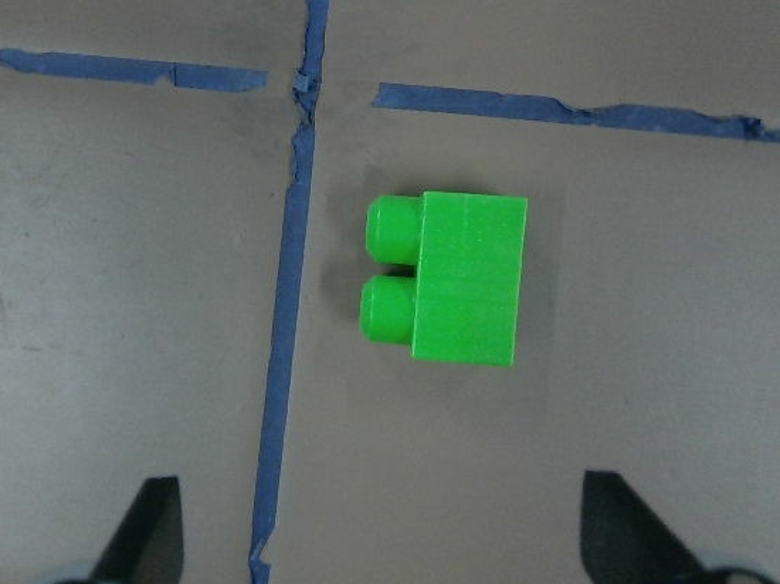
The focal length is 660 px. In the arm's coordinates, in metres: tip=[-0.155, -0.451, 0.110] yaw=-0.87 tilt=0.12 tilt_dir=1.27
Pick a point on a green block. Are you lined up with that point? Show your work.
Green block: pixel (454, 312)
Where the gripper would land: (376, 385)
Offset right in the image ≈ 0.029 m
Offset up in the image ≈ 0.034 m
Image right, in the arm's axes = (cos(yaw), sin(yaw)) = (cos(-0.87), sin(-0.87)) = (0.645, -0.764)
Image up, in the arm's axes = (-sin(yaw), cos(yaw)) = (0.764, 0.645)
Move = offset right * image right + offset up * image up = 0.029 * (0.645, -0.764) + 0.034 * (0.764, 0.645) = (0.045, 0.000) m
Goal = tip + move = (-0.155, -0.451) + (0.045, 0.000) = (-0.110, -0.451) m
Length of the move = sqrt(0.045^2 + 0.000^2) = 0.045 m
Lined up (within 0.02 m)? 0.045 >= 0.02, so no
